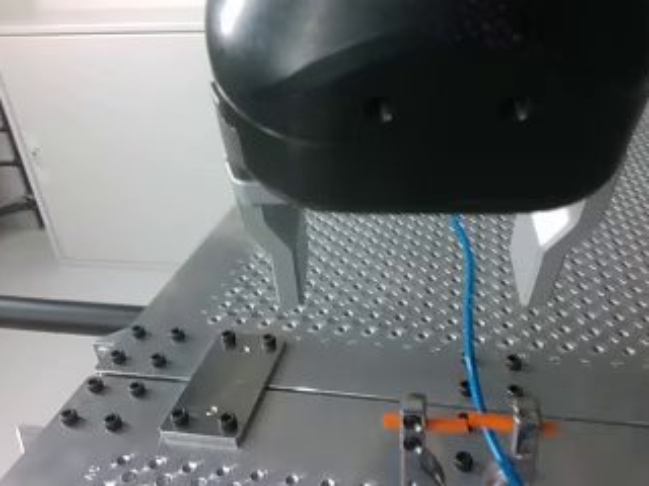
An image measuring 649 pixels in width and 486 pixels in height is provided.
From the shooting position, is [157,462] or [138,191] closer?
[157,462]

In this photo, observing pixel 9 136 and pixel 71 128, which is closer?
pixel 71 128

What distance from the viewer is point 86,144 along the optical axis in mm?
1770

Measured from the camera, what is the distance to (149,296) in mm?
1819

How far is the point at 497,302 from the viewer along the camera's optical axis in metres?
0.47

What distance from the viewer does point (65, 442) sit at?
1.236ft

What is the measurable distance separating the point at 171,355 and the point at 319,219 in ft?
0.76

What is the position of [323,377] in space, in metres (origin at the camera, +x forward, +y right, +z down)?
(0.409, -0.001, 0.090)

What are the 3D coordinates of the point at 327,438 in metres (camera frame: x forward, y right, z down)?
(0.361, 0.002, 0.115)

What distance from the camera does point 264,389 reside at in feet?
1.32

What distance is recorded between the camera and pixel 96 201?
1862 millimetres

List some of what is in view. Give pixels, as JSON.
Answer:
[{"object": "blue cable", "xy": [469, 306]}, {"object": "orange clip", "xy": [443, 422]}]

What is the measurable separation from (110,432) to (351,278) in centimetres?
22.3

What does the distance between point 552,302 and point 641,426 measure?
0.428ft

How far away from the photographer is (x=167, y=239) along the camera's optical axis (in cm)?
187.9

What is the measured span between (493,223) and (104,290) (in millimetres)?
1518

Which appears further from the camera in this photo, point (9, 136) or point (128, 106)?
point (9, 136)

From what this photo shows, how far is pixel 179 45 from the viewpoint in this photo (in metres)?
1.57
